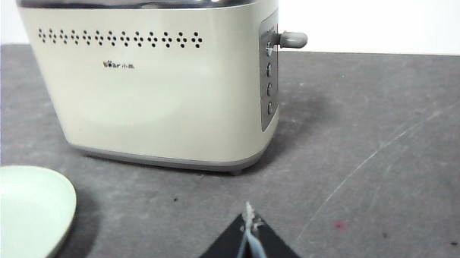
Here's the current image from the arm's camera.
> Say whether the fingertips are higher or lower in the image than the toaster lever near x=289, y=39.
Lower.
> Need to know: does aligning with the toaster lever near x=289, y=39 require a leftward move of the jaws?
No.
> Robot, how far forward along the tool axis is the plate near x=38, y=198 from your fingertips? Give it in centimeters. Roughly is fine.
18 cm.
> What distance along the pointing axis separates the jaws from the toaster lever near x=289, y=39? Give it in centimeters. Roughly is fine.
26 cm.
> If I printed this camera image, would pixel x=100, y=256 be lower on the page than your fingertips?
Yes.
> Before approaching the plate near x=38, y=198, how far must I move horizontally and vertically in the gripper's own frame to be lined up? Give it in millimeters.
204 mm to the left / 87 mm down.
